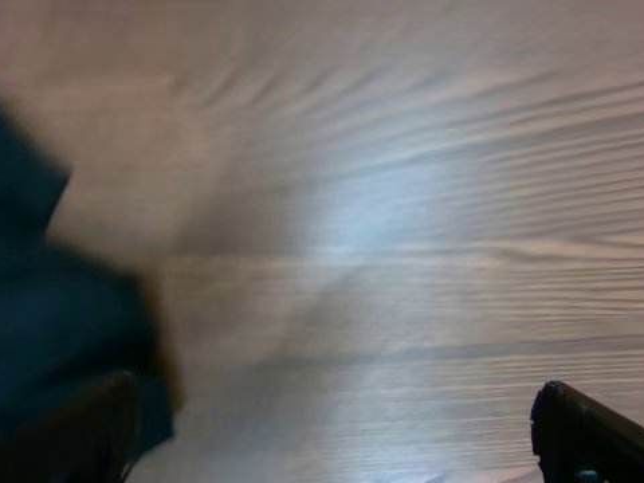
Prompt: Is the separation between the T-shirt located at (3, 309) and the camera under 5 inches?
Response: Nope.

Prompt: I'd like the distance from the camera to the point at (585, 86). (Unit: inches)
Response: 12.1 inches.

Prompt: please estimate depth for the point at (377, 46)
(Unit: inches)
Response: 11.9 inches.

